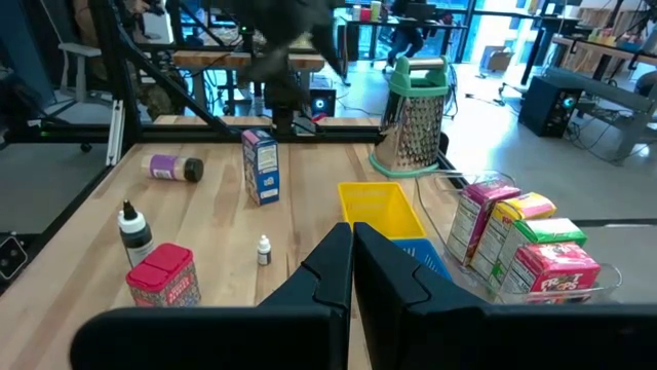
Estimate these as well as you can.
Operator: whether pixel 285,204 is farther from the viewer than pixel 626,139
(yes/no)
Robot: no
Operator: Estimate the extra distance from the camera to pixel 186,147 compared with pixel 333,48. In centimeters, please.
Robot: 33.2
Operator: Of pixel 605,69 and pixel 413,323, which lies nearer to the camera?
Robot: pixel 413,323
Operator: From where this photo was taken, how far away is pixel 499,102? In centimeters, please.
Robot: 380.2
